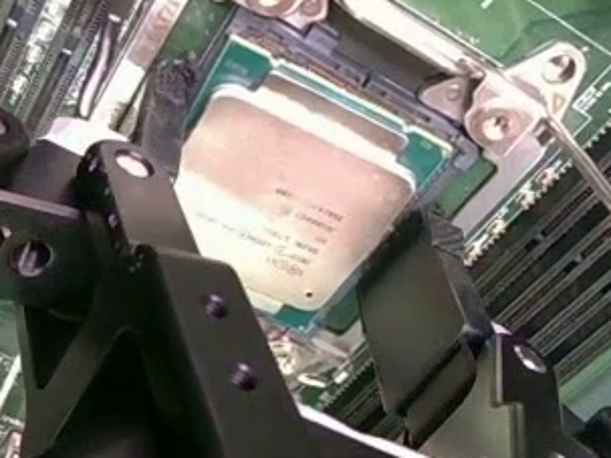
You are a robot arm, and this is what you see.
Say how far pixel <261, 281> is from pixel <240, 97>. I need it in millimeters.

40 mm.

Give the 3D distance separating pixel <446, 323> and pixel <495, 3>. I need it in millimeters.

54 mm.

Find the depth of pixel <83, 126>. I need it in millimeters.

125 mm.

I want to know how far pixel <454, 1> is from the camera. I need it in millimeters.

135 mm.

